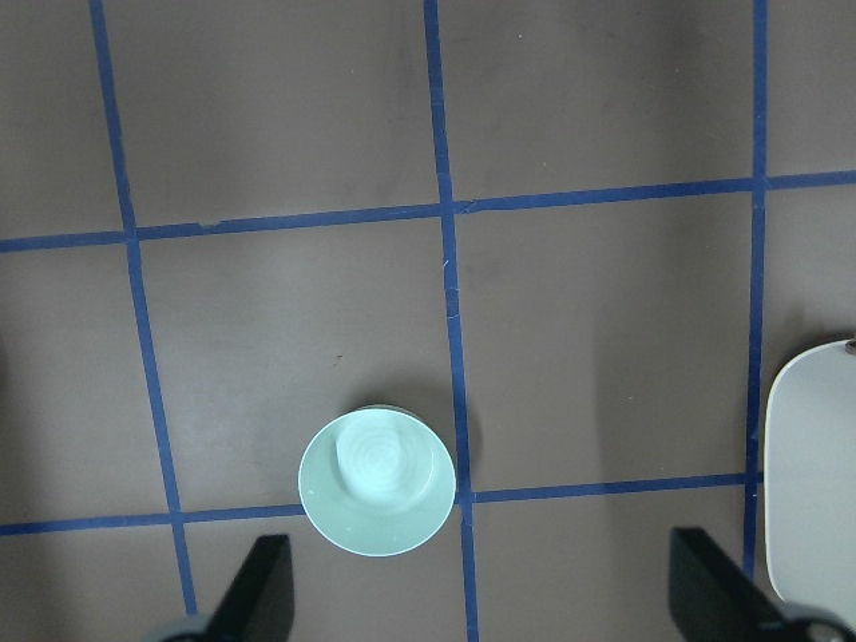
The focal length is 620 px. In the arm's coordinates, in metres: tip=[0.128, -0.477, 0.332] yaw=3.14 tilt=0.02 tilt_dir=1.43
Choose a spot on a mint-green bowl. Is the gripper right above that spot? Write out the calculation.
Mint-green bowl: at (376, 478)
Going straight down, the gripper lands at: (450, 344)
Offset right in the image: about -0.063 m
Offset up in the image: about -0.111 m
Image right, in the arm's axes = (cos(yaw), sin(yaw)) = (cos(3.14), sin(3.14)) = (-1.000, 0.002)
Image up, in the arm's axes = (-sin(yaw), cos(yaw)) = (-0.002, -1.000)
Move = offset right * image right + offset up * image up = -0.063 * (-1.000, 0.002) + (-0.111) * (-0.002, -1.000) = (0.063, 0.111) m
Target = tip + move = (0.128, -0.477) + (0.063, 0.111) = (0.191, -0.366) m
Distance to move = sqrt(0.063^2 + 0.111^2) = 0.128 m
Lined up (within 0.02 m)? 0.128 >= 0.02, so no
